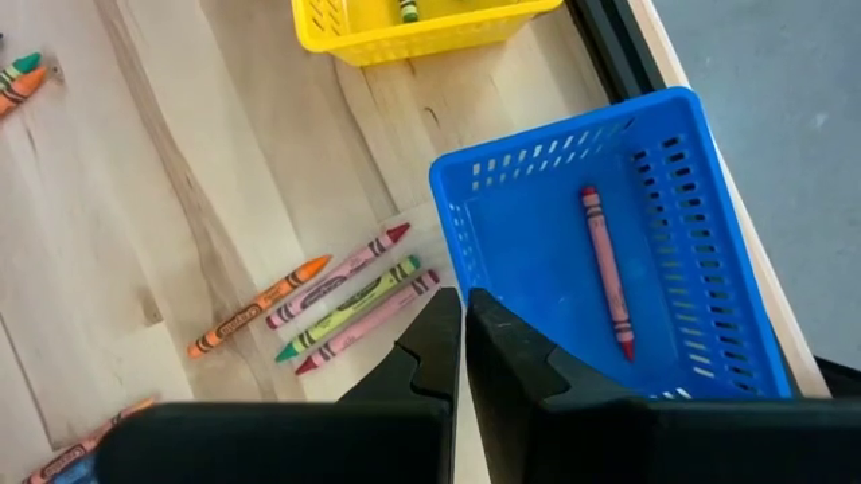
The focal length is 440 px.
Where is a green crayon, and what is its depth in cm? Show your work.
Pixel: (374, 291)
Opposite edges: (276, 361), (418, 262)
Size in the image = √((418 - 276)² + (361 - 262)²) = 173 px
True size ≈ 9.4 cm
Distance = focal length · true size / size in the image = 440 · 9.4 / 173 = 23.9 cm
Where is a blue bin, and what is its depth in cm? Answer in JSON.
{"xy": [632, 148], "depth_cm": 21.8}
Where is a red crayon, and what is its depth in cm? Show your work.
Pixel: (596, 221)
Opposite edges: (587, 186), (631, 360)
Size in the image = √((631 - 587)² + (360 - 186)²) = 179 px
True size ≈ 9.3 cm
Distance = focal length · true size / size in the image = 440 · 9.3 / 179 = 22.9 cm
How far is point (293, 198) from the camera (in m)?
0.239
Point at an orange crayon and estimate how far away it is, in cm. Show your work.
Pixel: (310, 269)
Opposite edges: (189, 355), (329, 255)
Size in the image = √((329 - 189)² + (355 - 255)²) = 172 px
True size ≈ 9.6 cm
Distance = focal length · true size / size in the image = 440 · 9.6 / 172 = 24.6 cm
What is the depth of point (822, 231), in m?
1.016
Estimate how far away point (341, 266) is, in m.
0.234
